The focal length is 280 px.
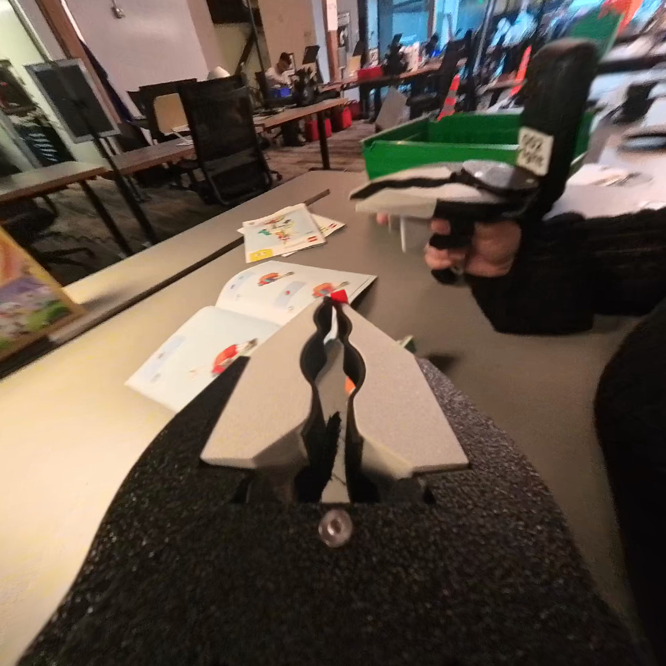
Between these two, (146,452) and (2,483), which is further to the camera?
(2,483)

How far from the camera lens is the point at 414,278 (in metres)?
0.349

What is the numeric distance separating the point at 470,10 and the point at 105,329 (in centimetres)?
705.3

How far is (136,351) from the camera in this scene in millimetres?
317

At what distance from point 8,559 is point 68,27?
5377 mm

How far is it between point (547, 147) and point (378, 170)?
0.323m

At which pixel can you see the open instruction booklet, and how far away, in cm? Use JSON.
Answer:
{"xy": [230, 335], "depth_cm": 30.0}

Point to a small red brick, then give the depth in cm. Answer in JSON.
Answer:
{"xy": [339, 297], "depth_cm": 14.4}

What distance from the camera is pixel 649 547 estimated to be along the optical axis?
14.6 centimetres

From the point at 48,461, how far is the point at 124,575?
0.913ft

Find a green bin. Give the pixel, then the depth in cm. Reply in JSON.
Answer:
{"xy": [432, 147], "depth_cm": 40.7}

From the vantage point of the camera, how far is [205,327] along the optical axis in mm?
315

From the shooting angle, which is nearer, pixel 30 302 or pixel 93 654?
pixel 93 654

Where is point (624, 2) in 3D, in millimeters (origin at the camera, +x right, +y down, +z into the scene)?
(2856, -3236, 2734)

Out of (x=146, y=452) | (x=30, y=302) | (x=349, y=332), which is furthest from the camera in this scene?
(x=30, y=302)

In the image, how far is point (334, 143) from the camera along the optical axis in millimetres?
4770

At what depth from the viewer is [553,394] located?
214mm

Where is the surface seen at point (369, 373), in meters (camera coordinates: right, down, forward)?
(0.012, 0.013, 0.090)

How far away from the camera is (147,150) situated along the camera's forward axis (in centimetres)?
214.9

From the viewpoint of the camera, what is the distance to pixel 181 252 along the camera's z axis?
0.499 m
